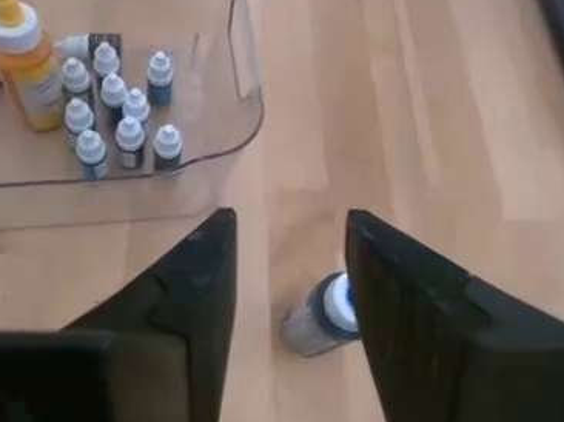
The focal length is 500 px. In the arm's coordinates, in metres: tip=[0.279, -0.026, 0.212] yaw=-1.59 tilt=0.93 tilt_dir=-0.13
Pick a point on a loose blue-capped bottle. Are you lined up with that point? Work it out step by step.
Loose blue-capped bottle: at (322, 313)
Spot straight below the gripper: (210, 388)
Offset right in the picture ≈ 0.048 m
Offset up in the picture ≈ 0.026 m
Picture right, in the arm's axes = (cos(yaw), sin(yaw)) = (cos(-1.59), sin(-1.59)) = (-0.019, -1.000)
Picture up, in the arm's axes = (-sin(yaw), cos(yaw)) = (1.000, -0.019)
Move = offset right × picture right + offset up × picture up = 0.048 × (-0.019, -1.000) + 0.026 × (1.000, -0.019) = (0.025, -0.048) m
Goal = tip + move = (0.279, -0.026) + (0.025, -0.048) = (0.304, -0.074) m
Length of the move = √(0.025² + (-0.048)²) = 0.054 m
Lined up (within 0.02 m)? 0.054 ≥ 0.02, so no
